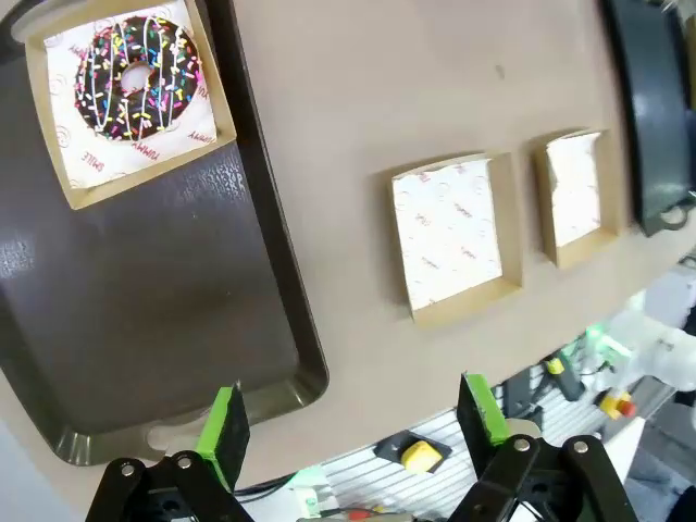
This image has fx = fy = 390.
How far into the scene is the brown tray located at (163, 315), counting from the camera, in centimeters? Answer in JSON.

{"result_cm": 30.1}

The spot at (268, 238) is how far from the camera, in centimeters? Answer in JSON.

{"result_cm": 31.0}

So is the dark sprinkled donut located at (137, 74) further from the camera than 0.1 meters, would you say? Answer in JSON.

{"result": true}

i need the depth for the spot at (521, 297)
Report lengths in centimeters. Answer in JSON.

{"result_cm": 42.2}

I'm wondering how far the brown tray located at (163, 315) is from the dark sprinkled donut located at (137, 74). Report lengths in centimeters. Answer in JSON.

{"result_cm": 19.0}

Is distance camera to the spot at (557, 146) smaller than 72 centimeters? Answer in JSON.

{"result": true}

